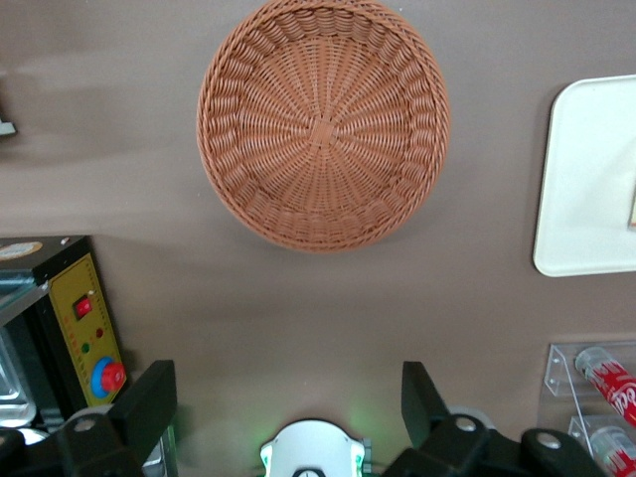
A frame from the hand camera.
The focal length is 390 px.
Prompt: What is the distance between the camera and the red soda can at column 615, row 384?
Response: 57.0 cm

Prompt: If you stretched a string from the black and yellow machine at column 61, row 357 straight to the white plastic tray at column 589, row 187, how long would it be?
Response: 73.7 cm

